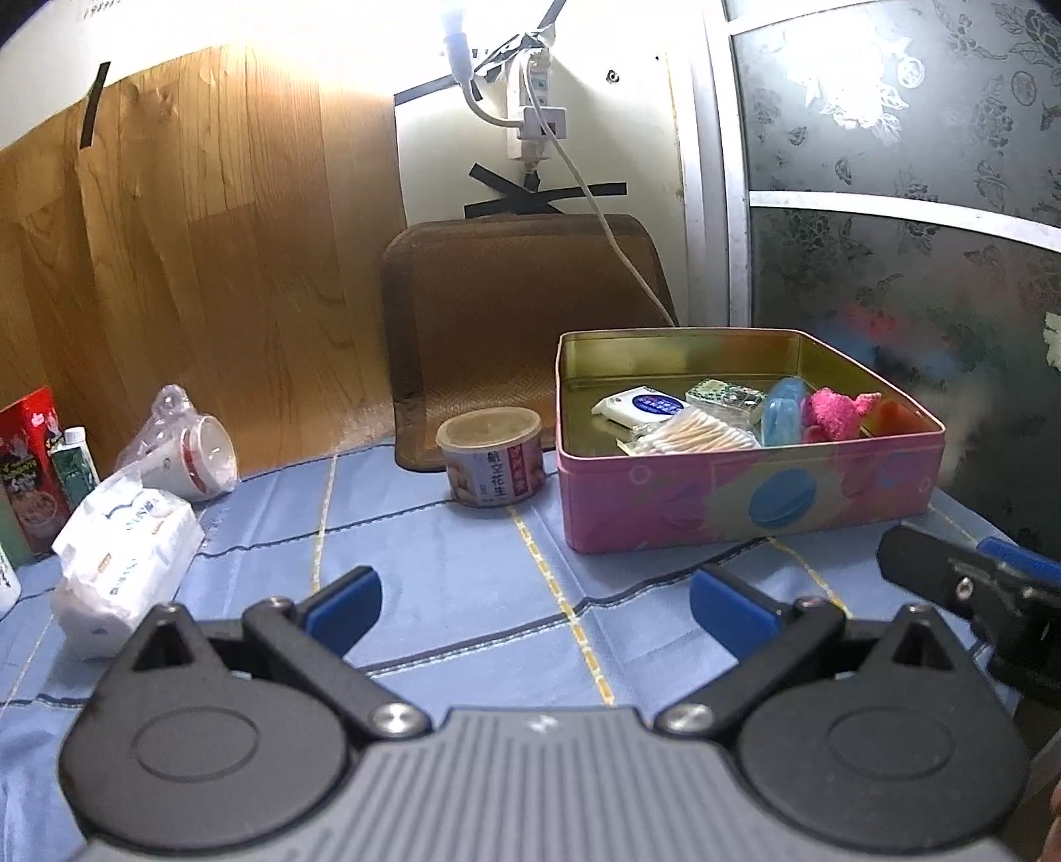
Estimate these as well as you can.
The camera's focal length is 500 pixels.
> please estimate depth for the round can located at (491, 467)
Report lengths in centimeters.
It's roughly 36.1 cm from the lens.
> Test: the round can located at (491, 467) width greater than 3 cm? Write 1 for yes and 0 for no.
1
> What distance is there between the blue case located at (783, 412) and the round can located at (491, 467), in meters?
Just about 0.220 m.
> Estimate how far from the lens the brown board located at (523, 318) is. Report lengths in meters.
Looks like 0.564 m.
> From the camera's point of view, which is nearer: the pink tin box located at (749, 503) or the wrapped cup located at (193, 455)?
Pretty sure it's the pink tin box.
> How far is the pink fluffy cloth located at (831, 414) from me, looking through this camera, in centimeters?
About 36.8 cm from the camera.
